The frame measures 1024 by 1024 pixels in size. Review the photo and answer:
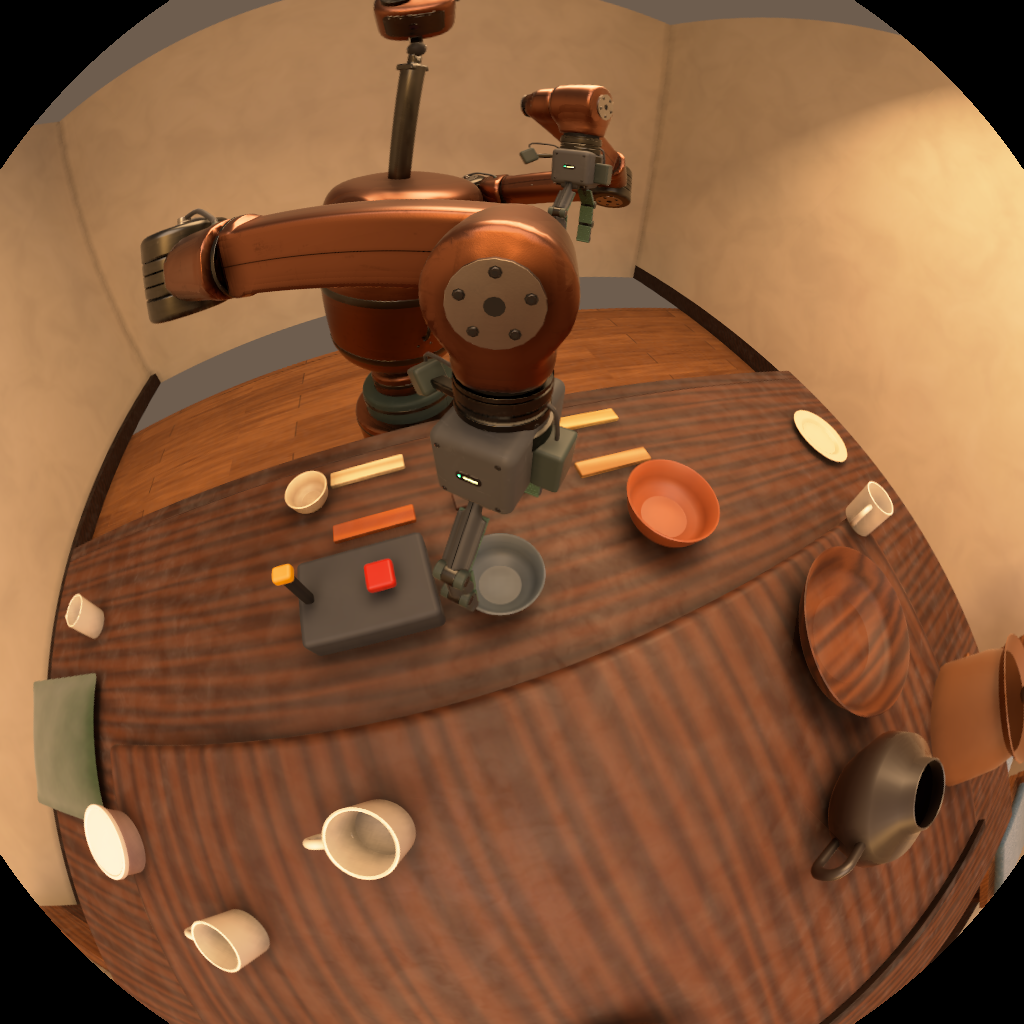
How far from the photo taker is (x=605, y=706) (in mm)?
352

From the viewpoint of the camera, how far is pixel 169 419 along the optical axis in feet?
6.08

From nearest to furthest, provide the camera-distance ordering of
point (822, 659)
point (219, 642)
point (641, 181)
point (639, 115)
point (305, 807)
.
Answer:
point (305, 807)
point (822, 659)
point (219, 642)
point (639, 115)
point (641, 181)

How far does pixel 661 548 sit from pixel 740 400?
518 millimetres

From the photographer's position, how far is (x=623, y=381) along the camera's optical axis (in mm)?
1992

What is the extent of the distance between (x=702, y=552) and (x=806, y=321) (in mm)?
2352

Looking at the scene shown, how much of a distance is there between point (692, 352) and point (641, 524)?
7.926 feet

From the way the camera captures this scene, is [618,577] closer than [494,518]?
Yes

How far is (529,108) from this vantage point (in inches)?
12.93

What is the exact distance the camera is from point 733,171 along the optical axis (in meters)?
1.51

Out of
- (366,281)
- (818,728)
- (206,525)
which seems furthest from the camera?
(206,525)

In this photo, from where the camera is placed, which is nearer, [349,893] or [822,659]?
[349,893]

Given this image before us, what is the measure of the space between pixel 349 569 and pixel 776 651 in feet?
1.85

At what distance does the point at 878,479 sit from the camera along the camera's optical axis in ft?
2.09

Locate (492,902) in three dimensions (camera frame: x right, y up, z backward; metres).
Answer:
(-0.019, -0.390, -0.223)

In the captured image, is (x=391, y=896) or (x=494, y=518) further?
(x=494, y=518)

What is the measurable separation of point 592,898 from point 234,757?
427 mm

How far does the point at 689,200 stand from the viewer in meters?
2.03

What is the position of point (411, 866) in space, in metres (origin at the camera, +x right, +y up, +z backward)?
(-0.101, -0.358, -0.243)

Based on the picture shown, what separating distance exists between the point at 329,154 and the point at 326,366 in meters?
1.66

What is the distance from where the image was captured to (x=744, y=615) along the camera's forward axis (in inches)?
16.08

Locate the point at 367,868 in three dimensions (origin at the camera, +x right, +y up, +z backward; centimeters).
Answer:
(-12.9, -31.8, -20.3)

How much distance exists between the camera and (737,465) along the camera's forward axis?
0.62m
